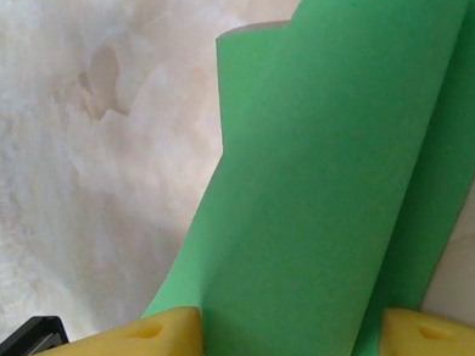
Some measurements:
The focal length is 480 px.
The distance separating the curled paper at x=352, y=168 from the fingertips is 4 cm.
